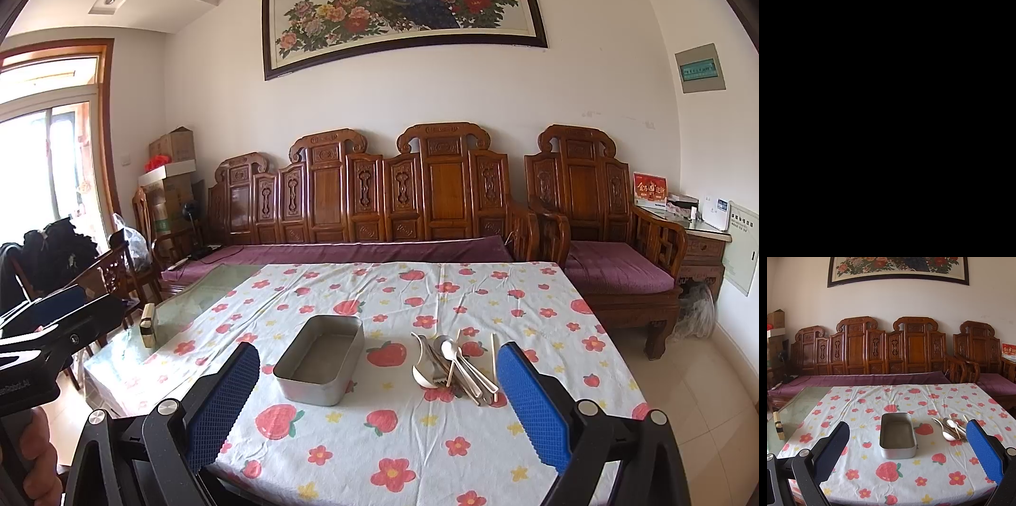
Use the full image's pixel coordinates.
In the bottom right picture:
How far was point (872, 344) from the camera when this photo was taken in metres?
1.638

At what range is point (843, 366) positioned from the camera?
1.691 metres

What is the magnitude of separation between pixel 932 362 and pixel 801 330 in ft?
6.003

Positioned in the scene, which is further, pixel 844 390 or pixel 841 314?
pixel 841 314

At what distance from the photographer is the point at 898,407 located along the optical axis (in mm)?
759

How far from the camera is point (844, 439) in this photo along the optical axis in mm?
107

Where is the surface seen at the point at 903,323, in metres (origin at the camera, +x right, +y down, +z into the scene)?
(0.126, -0.668, 1.572)

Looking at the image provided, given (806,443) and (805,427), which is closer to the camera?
(806,443)

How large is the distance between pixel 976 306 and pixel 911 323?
2.987 feet

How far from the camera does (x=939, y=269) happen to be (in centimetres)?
130.9

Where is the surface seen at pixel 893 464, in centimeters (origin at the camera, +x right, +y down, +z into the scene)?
(0.0, 27.0, 41.9)

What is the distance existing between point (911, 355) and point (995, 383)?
3.186 feet

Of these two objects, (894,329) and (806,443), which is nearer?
(806,443)

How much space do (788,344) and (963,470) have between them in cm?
243.2

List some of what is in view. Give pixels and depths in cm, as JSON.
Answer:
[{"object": "white tablecloth", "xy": [908, 477], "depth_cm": 36.4}]

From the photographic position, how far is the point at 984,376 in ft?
4.553

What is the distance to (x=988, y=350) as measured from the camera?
152.4cm

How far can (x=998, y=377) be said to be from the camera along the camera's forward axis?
53.40 inches
